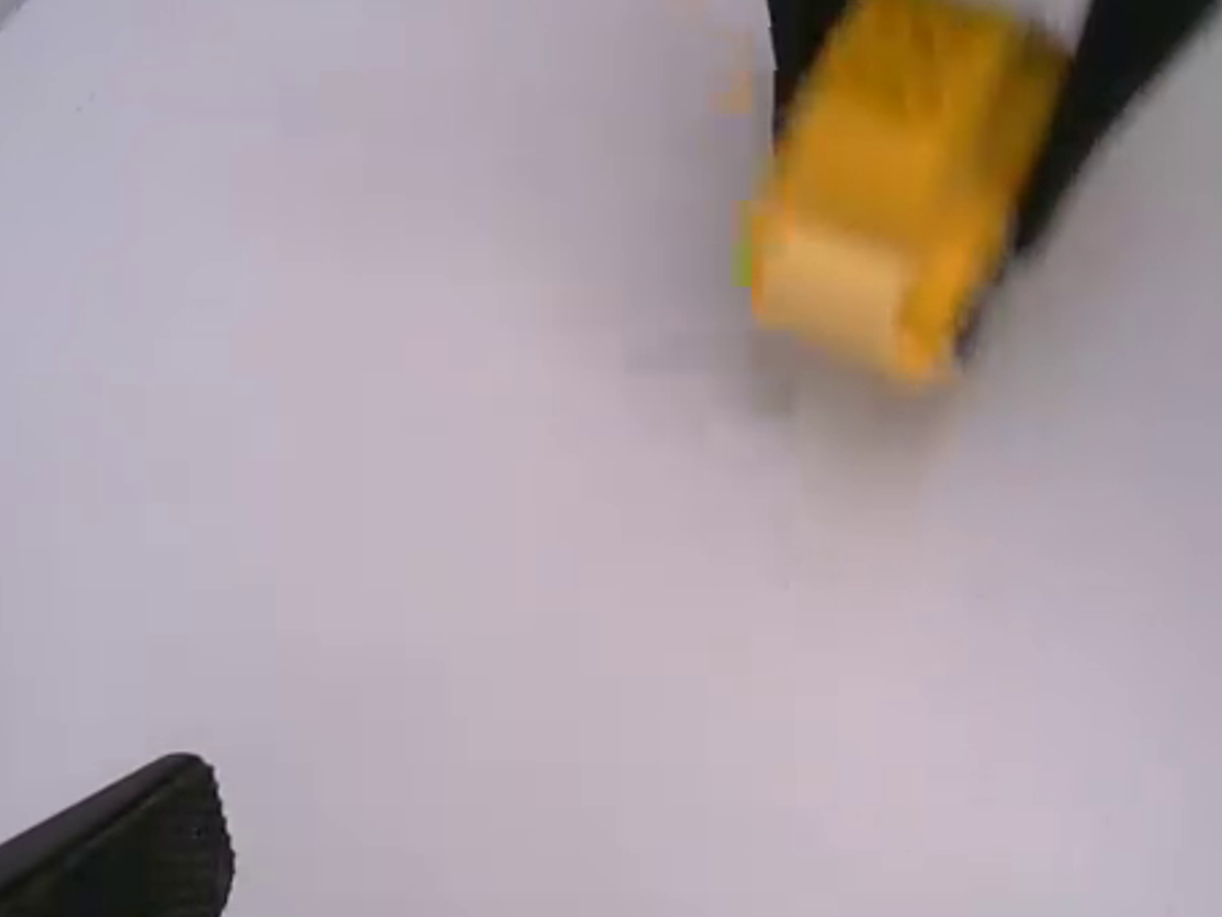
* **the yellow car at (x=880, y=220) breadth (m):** 0.05
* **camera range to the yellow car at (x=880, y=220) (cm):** 22
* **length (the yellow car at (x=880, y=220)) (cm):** 8
